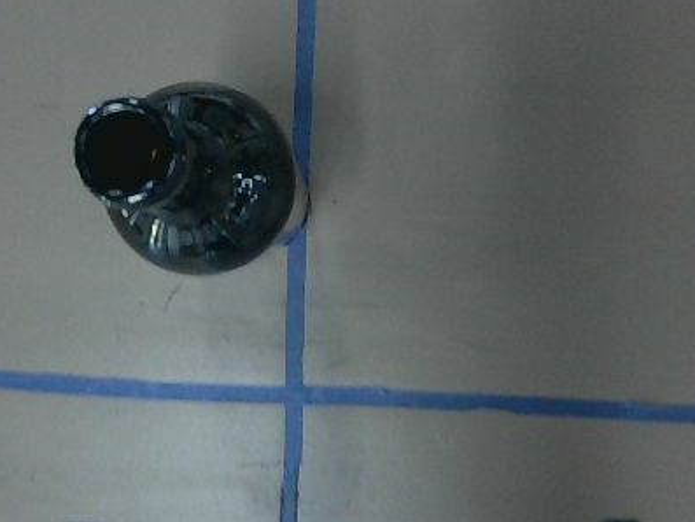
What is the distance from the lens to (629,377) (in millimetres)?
448

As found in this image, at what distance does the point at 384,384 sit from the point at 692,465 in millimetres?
168

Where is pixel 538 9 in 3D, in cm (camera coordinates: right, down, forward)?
(10.2, -13.5, 44.3)

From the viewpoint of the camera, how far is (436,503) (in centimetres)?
45.0

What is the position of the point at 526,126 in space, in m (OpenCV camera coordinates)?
(0.096, -0.072, 0.445)

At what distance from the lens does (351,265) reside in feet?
1.47

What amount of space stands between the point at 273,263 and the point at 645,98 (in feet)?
0.71

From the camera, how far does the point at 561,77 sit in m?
0.44

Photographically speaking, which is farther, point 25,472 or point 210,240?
point 25,472

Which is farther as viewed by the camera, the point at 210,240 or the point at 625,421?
the point at 625,421

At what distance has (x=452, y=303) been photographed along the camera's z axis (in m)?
0.45

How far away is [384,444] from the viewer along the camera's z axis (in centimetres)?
44.9

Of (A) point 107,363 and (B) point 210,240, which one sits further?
(A) point 107,363

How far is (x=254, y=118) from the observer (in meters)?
0.29

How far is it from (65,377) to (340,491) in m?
0.17

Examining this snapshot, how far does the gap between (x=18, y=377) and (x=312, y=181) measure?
20.1 centimetres

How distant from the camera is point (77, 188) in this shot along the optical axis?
1.466 feet

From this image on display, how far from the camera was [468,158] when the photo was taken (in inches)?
17.53

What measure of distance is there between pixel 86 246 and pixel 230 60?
0.13 m

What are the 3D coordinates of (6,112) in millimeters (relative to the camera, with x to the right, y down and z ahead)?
(-194, -84, 446)

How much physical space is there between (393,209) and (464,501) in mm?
164
